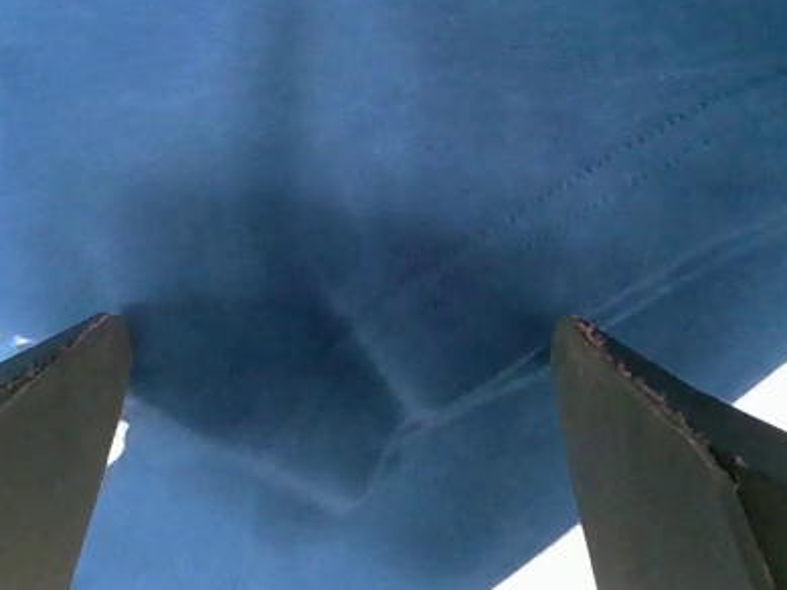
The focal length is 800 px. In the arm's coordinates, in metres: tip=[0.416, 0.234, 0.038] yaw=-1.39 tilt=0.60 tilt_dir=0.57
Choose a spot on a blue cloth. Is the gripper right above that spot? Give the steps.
Blue cloth: at (346, 67)
Where the gripper would land: (355, 310)
Error right in the picture: about -0.001 m
Error up in the picture: about 0.048 m
Picture right, in the arm's axes = (cos(yaw), sin(yaw)) = (cos(-1.39), sin(-1.39)) = (0.180, -0.984)
Picture up, in the arm's axes = (-sin(yaw), cos(yaw)) = (0.984, 0.180)
Move = error right * picture right + error up * picture up = -0.001 * (0.180, -0.984) + 0.048 * (0.984, 0.180) = (0.047, 0.010) m
New position = tip + move = (0.416, 0.234) + (0.047, 0.010) = (0.463, 0.244) m
Length of the move = sqrt(0.047^2 + 0.010^2) = 0.048 m
Lined up (within 0.02 m)? 0.048 >= 0.02, so no
